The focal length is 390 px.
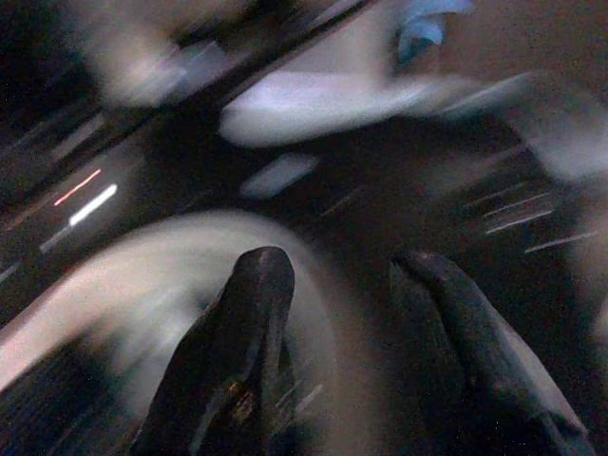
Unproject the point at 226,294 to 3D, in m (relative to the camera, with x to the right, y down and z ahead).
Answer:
(-0.016, 0.014, 0.077)

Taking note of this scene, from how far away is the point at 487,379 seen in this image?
6.0 centimetres

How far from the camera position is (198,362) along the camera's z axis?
2.53 inches

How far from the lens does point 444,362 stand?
7.0 cm

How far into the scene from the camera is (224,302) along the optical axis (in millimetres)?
74

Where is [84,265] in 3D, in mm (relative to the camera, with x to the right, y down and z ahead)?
(-234, 40, 404)

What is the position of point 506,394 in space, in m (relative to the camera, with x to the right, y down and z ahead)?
(0.030, 0.025, 0.058)

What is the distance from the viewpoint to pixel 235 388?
2.45 inches

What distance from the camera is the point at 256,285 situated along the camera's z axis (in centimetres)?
7.6

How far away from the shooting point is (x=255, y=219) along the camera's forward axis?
37.5 centimetres

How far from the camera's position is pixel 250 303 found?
7.2 cm

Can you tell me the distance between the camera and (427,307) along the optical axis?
76mm

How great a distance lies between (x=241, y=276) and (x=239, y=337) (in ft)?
0.050
